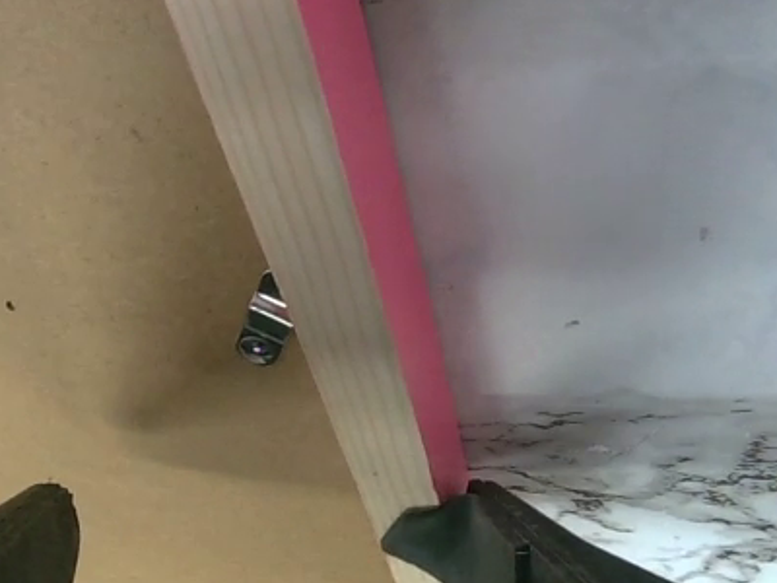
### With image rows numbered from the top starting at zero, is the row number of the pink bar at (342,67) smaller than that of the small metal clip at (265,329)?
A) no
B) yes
B

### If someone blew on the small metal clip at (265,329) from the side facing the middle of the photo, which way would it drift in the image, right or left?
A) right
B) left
B

